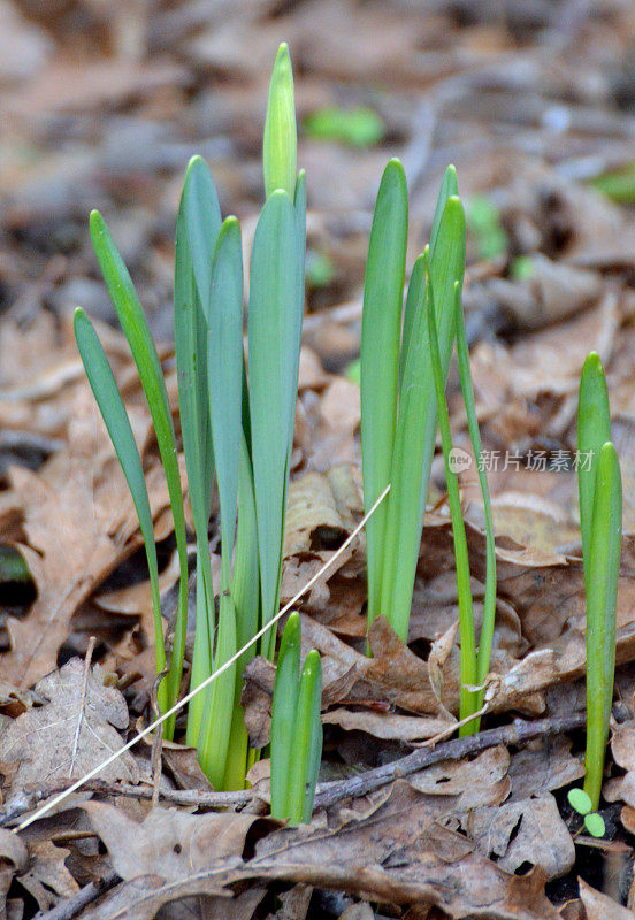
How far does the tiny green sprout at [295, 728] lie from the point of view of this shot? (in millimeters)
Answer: Around 323 mm.
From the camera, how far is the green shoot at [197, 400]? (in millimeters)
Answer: Roughly 350 mm from the viewpoint.
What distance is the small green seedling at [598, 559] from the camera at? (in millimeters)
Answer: Maybe 340 mm.
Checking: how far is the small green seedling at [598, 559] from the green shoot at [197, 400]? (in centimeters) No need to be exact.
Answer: About 12 cm, straight-line.
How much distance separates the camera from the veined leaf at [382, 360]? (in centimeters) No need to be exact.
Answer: About 36 cm from the camera.
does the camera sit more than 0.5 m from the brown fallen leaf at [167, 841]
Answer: Nope.
